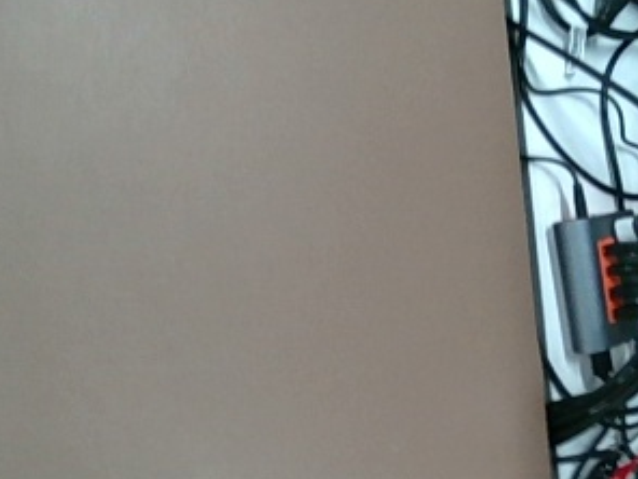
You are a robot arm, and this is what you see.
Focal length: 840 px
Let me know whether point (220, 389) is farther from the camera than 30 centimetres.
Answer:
yes
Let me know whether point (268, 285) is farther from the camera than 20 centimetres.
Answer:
yes
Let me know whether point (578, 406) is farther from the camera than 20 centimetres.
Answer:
yes
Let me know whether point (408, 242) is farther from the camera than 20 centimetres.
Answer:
yes
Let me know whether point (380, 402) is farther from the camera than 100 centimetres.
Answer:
no
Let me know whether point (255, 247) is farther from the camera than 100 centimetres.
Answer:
no
